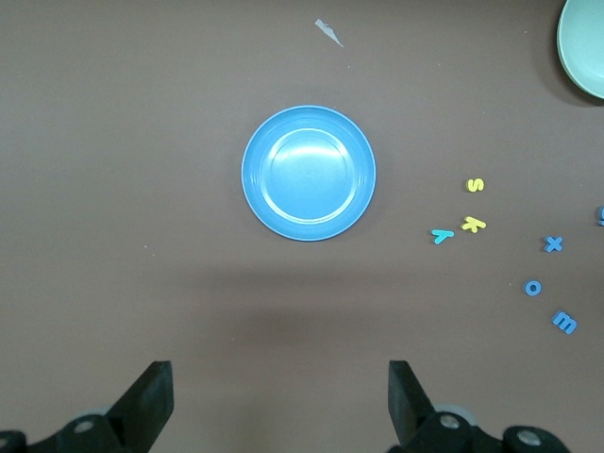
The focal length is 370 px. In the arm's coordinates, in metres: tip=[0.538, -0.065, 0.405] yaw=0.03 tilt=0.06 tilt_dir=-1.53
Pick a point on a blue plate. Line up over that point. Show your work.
Blue plate: at (309, 162)
Going straight down, the gripper lands at: (298, 234)
Error right in the image ≈ 0.019 m
Error up in the image ≈ 0.106 m
Image right, in the arm's axes = (cos(yaw), sin(yaw)) = (cos(0.03), sin(0.03)) = (1.000, 0.030)
Image up, in the arm's axes = (-sin(yaw), cos(yaw)) = (-0.030, 1.000)
Move = error right * image right + error up * image up = 0.019 * (1.000, 0.030) + 0.106 * (-0.030, 1.000) = (0.016, 0.107) m
New position = tip + move = (0.538, -0.065) + (0.016, 0.107) = (0.554, 0.042) m
Distance to move = sqrt(0.016^2 + 0.107^2) = 0.108 m
Lined up before the move (within 0.02 m)? 0.108 >= 0.02, so no
